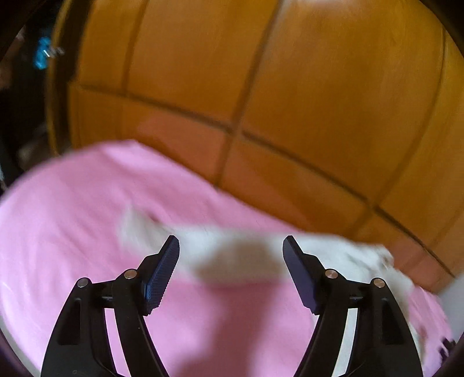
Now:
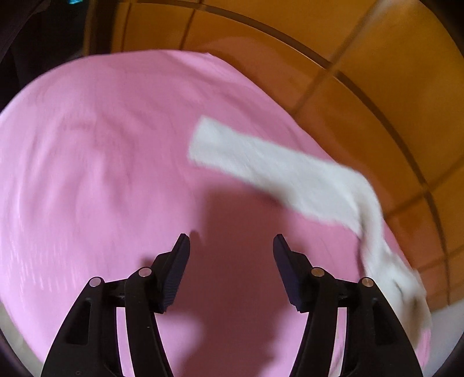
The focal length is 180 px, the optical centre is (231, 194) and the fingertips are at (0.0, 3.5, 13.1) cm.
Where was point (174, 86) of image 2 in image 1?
[106, 190]
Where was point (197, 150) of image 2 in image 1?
[122, 249]
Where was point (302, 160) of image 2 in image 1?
[218, 234]
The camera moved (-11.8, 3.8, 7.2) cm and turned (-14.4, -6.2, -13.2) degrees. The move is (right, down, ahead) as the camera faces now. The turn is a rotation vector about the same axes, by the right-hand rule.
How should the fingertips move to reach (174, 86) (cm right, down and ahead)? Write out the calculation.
Match in image 1: (106, 190)
Lens distortion: too large to triangulate
Estimated depth ≈ 25.4 cm
Right of the camera ≈ -9.6 cm
Down from the camera ≈ -18.3 cm
Offset = (right, down, depth) − fingertips = (-9.6, -18.3, 25.4) − (0.0, 3.5, 13.1) = (-9.6, -21.8, 12.3) cm
Between the fingers? no
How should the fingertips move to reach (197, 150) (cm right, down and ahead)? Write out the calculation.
Match in image 1: (122, 249)
Lens distortion: too large to triangulate
Estimated depth ≈ 20.0 cm
Right of the camera ≈ -3.9 cm
Down from the camera ≈ -5.1 cm
Offset = (right, down, depth) − fingertips = (-3.9, -5.1, 20.0) − (0.0, 3.5, 13.1) = (-3.9, -8.6, 6.9) cm
Between the fingers? no
